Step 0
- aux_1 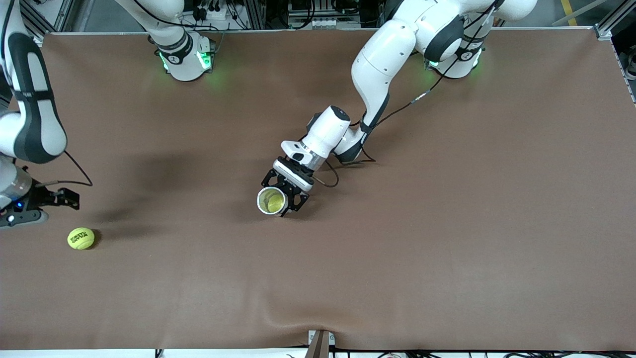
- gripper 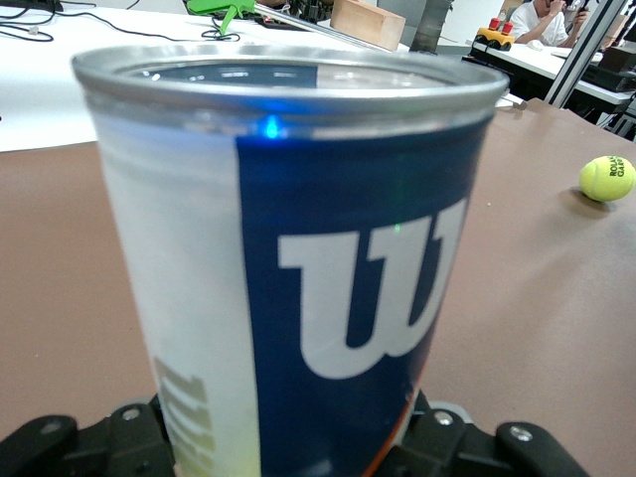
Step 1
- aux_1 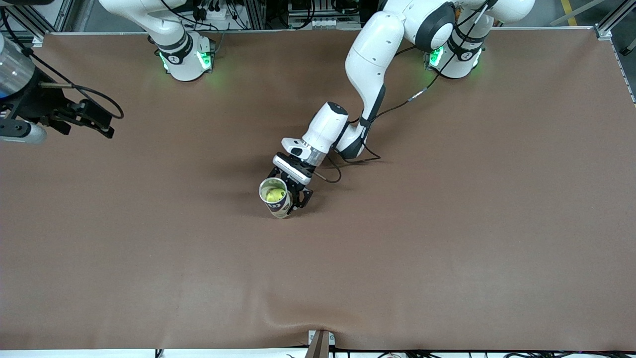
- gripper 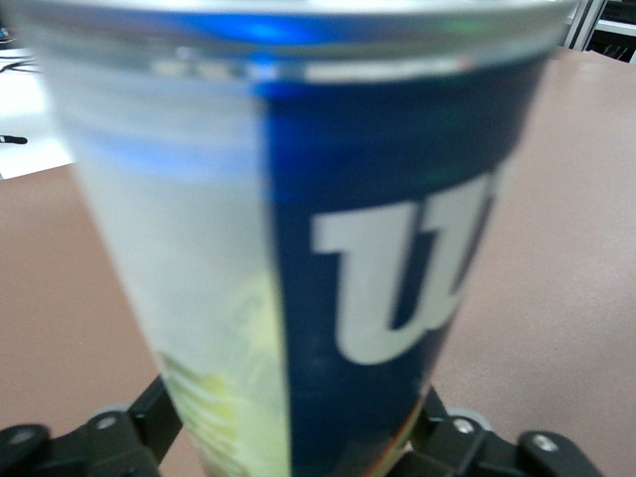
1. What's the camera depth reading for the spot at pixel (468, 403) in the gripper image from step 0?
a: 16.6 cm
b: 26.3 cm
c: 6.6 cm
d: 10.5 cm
b: 26.3 cm
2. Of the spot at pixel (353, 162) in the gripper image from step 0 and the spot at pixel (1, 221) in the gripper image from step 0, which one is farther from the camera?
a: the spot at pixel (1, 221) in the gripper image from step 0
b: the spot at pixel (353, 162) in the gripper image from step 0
a: the spot at pixel (1, 221) in the gripper image from step 0
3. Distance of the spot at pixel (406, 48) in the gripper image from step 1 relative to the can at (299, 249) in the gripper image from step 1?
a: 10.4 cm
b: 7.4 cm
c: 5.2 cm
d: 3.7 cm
a: 10.4 cm
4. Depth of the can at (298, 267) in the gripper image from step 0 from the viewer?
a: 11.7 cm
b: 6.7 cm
b: 6.7 cm
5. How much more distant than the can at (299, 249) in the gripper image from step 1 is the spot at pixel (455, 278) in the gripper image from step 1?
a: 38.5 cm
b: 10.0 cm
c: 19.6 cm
b: 10.0 cm
